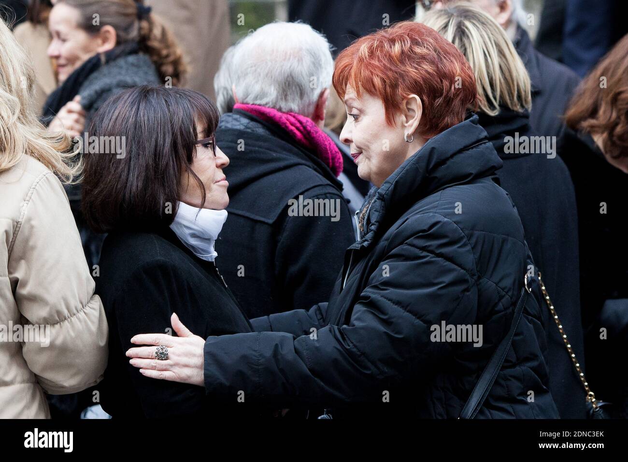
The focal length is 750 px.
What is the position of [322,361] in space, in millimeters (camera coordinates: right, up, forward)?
(23, -338, 1961)

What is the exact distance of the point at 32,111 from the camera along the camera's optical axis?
7.13ft

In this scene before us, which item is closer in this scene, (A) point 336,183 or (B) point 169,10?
(A) point 336,183

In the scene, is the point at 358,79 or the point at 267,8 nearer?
the point at 358,79

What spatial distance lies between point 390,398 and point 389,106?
83cm

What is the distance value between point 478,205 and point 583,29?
12.1 ft

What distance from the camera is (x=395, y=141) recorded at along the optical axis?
2209 mm

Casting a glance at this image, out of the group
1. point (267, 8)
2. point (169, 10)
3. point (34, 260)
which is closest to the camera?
point (34, 260)

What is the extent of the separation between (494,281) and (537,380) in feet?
1.05

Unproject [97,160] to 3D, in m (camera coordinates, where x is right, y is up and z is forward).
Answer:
(-0.61, 0.20, 2.12)

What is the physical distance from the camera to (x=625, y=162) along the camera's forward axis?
3156mm

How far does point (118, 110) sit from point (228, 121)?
900 mm

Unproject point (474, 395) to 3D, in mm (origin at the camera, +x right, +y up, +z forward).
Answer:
(418, -427, 1963)

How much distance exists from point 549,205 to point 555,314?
19.7 inches

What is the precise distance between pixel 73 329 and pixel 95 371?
0.20 m

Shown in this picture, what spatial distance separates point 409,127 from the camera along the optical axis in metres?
2.17

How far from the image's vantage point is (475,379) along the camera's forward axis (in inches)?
78.4

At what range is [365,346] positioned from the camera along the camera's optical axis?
1923 millimetres

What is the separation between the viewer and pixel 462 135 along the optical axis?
209 centimetres

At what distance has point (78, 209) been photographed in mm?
3648

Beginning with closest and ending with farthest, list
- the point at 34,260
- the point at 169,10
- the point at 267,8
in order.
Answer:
the point at 34,260, the point at 169,10, the point at 267,8

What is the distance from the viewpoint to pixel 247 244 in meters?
2.81

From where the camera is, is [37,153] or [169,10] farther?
[169,10]
